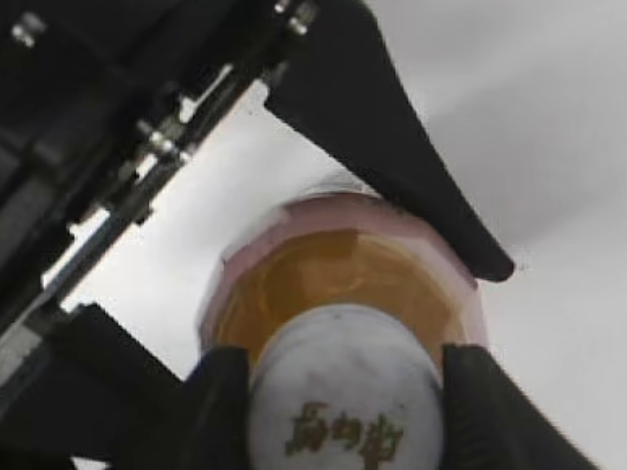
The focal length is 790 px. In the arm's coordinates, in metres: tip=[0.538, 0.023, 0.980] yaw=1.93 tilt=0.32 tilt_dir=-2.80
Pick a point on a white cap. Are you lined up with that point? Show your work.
White cap: at (344, 436)
Spot straight below the gripper: (347, 407)
Offset right in the image ~ -0.001 m
Offset up in the image ~ 0.000 m
Image right, in the arm's axes = (cos(yaw), sin(yaw)) = (cos(1.93), sin(1.93)) = (-0.352, 0.936)
Image up, in the arm's axes = (-sin(yaw), cos(yaw)) = (-0.936, -0.352)
Move = offset right * image right + offset up * image up = -0.001 * (-0.352, 0.936) + 0.000 * (-0.936, -0.352) = (0.000, -0.001) m
Target = tip + move = (0.538, 0.023) + (0.000, -0.001) = (0.538, 0.022) m
Length of the move = sqrt(0.000**2 + (-0.001)**2) = 0.001 m
Lined up (within 0.02 m)? 0.001 < 0.02, so yes
